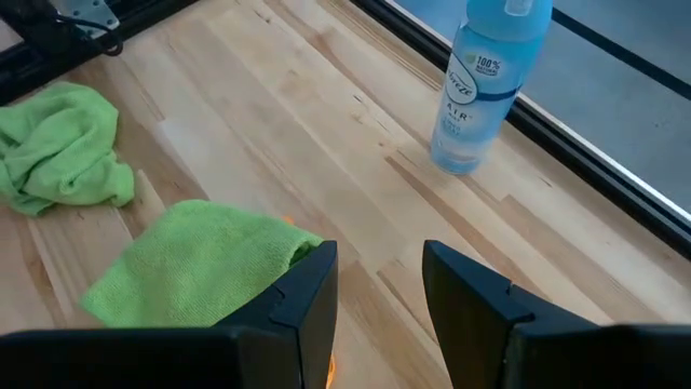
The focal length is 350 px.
how much further forward from the fingertips to the green cloth at 61,168
Give it in inches. Return JSON.
Answer:
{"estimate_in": 10.5}
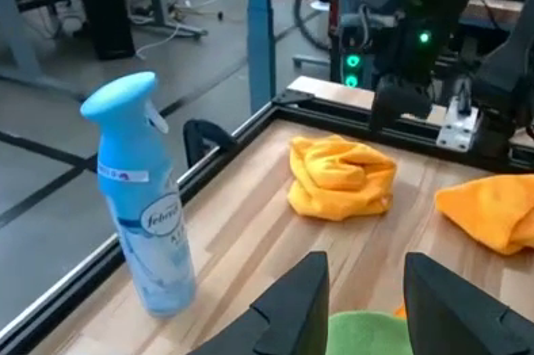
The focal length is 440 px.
how much further forward from the fingertips to the white-and-blue bottle
Give it in inches. Return JSON.
Answer:
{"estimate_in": 9.1}
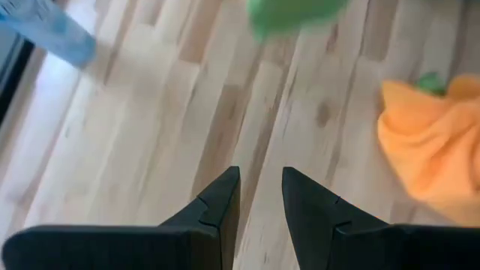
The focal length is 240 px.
how much further forward from the fingertips to the orange microfiber towel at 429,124
Give it in inches. Return JSON.
Answer:
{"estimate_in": 6.8}
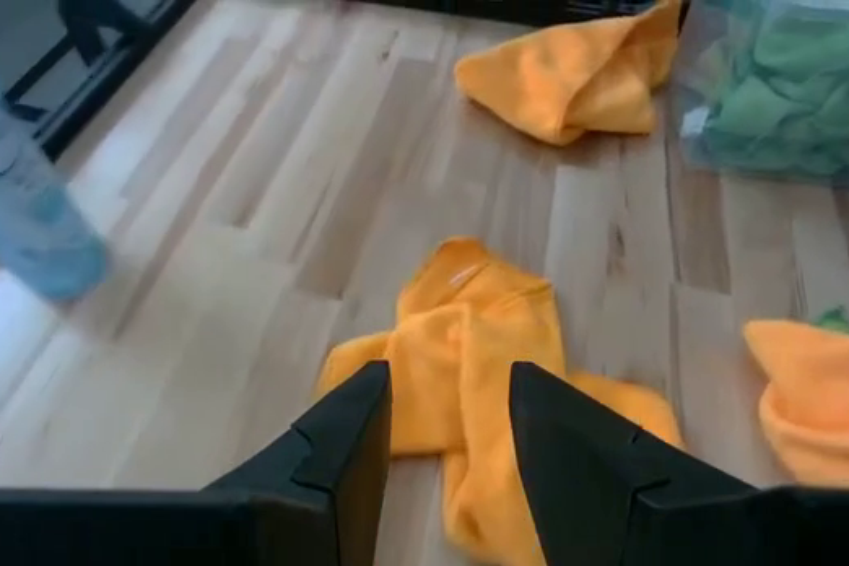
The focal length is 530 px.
how much further forward from the fingertips to the orange cloth at 565,80
Give it in inches. Return JSON.
Answer:
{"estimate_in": 15.0}
